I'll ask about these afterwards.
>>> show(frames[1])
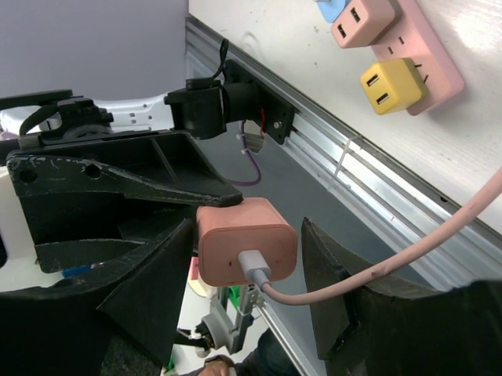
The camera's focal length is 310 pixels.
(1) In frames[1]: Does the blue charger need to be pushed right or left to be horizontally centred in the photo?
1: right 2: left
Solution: 2
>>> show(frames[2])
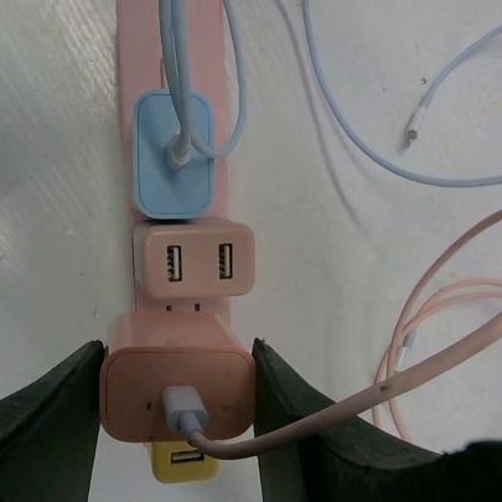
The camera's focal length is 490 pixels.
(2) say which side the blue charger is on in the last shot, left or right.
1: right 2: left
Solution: 2
